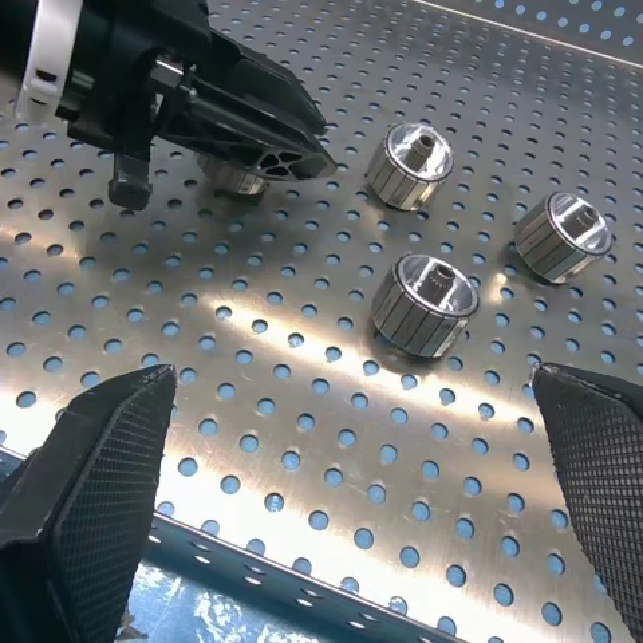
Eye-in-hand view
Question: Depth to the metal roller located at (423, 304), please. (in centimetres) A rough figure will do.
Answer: ~21 cm

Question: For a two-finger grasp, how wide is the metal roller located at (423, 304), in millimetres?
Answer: ~38 mm

